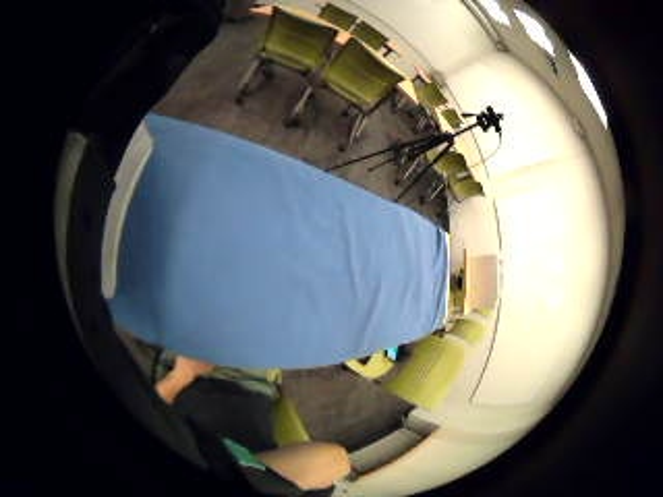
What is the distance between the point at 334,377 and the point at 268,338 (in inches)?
54.19

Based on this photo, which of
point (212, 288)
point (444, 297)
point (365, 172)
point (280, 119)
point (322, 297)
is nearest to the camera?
point (212, 288)

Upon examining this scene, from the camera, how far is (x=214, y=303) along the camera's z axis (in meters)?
0.21

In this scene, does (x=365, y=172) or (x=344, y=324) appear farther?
(x=365, y=172)

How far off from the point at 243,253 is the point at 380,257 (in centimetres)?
34.6

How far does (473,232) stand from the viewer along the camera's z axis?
197.2cm

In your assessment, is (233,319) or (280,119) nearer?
(233,319)

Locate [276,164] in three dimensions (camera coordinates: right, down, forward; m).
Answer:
(-0.130, -0.161, 0.305)

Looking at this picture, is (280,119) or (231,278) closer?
(231,278)

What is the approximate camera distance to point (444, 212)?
92.36 inches

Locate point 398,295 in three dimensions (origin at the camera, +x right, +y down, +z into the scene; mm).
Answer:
(196, 178, 458)

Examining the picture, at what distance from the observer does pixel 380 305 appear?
1.351 ft

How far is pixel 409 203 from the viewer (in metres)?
1.84

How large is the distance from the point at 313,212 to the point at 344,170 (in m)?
1.18

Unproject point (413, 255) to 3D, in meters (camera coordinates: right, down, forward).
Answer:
(0.273, 0.060, 0.521)

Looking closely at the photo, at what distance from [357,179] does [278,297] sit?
137.7 cm

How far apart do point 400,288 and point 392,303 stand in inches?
2.27

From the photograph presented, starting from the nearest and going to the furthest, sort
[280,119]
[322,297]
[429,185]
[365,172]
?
[322,297] → [280,119] → [365,172] → [429,185]

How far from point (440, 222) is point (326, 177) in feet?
8.23

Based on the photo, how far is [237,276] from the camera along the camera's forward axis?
242 millimetres

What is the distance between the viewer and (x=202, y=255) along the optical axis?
0.696 feet

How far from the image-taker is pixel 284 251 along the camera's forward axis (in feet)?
0.97

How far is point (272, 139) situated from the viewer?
3.333ft
